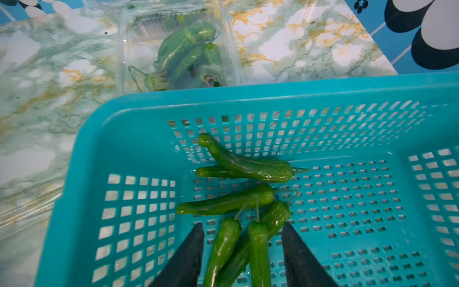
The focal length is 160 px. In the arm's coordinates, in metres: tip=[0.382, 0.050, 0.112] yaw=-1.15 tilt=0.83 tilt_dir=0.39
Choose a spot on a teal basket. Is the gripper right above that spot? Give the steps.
Teal basket: at (223, 96)
Spot straight below the gripper: (236, 222)
Gap right in the image ≈ -0.012 m
Gap up in the image ≈ 0.081 m
Image right, in the arm's axes = (cos(yaw), sin(yaw)) = (cos(-1.15), sin(-1.15)) = (0.408, -0.913)
Image up, in the arm's axes = (-sin(yaw), cos(yaw)) = (0.913, 0.408)
Move = gap right · image right + gap up · image up = -0.012 · (0.408, -0.913) + 0.081 · (0.913, 0.408) = (0.069, 0.044) m
New position = tip + move = (0.382, 0.050) + (0.069, 0.044) = (0.451, 0.094) m
Length of the move = √(0.069² + 0.044²) = 0.082 m
Lined up (within 0.02 m)? 0.082 ≥ 0.02, so no
